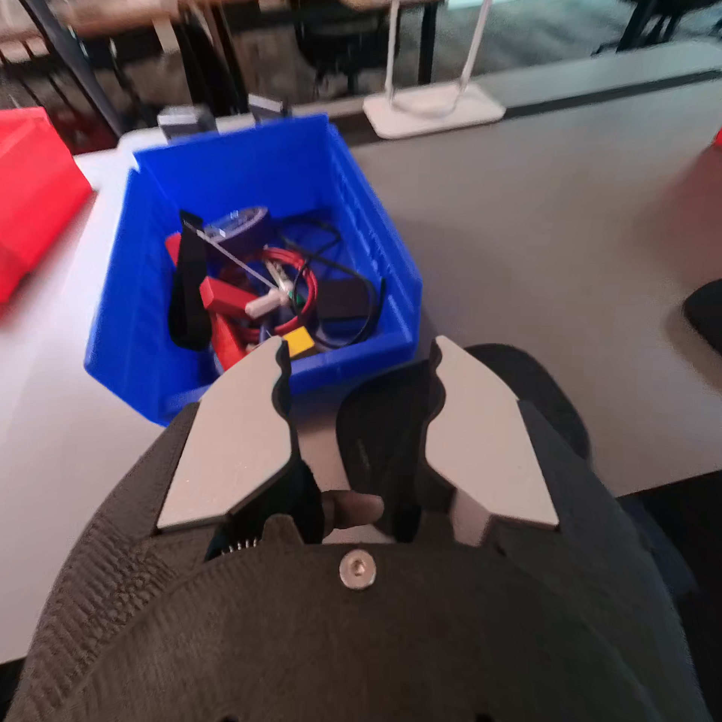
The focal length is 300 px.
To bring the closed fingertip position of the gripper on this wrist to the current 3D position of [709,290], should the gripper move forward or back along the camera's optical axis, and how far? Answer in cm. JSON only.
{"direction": "forward", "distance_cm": 14.3}

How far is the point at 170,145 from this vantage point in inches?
12.66

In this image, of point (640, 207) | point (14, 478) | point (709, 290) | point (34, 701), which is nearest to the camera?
point (34, 701)

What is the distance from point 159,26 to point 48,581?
7.186ft

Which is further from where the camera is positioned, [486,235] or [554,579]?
[486,235]

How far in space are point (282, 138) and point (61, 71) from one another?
5.791 feet

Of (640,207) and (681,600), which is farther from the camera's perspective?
(640,207)

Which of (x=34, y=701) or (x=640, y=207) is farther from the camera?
(x=640, y=207)

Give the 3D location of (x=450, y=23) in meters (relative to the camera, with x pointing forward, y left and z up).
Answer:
(3.153, -0.929, 3.516)

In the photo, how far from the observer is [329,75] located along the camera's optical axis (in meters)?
1.518

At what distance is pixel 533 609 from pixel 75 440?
0.360 m

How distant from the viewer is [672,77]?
0.563m

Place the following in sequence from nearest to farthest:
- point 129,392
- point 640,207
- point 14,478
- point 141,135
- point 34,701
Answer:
1. point 34,701
2. point 129,392
3. point 14,478
4. point 640,207
5. point 141,135

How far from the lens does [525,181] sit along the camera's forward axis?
423 millimetres

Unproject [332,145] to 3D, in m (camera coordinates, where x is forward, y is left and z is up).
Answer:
(0.343, 0.033, 0.244)

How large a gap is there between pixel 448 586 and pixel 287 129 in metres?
0.424

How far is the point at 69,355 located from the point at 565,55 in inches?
153.02

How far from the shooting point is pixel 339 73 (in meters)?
1.476

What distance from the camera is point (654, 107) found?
50.8 centimetres

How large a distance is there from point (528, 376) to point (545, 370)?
0.058 ft

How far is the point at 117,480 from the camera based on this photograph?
0.248 m

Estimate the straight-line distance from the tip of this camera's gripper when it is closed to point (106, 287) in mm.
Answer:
194

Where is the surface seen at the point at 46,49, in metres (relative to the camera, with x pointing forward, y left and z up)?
(1.208, 1.255, 1.241)

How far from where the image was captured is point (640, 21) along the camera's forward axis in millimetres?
1739

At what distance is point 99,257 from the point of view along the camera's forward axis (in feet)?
1.338

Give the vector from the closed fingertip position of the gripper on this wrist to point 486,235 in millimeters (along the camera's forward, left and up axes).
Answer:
(226, -154, 144)

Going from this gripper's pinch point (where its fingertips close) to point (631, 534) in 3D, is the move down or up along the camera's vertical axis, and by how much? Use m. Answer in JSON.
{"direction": "down", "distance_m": 0.043}
